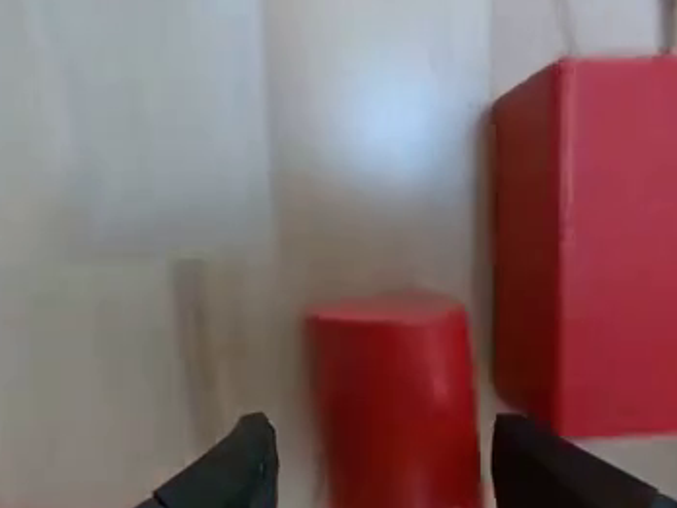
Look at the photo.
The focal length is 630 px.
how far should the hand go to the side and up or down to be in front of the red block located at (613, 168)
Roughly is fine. You point straight at the red block located at (613, 168) after moving 37mm right and 46mm up.
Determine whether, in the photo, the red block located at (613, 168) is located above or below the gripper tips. The red block located at (613, 168) appears above the gripper tips in the photo.
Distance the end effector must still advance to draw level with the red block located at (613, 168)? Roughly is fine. In the gripper's forward direction, the gap from the tips to the red block located at (613, 168) measures 8mm.
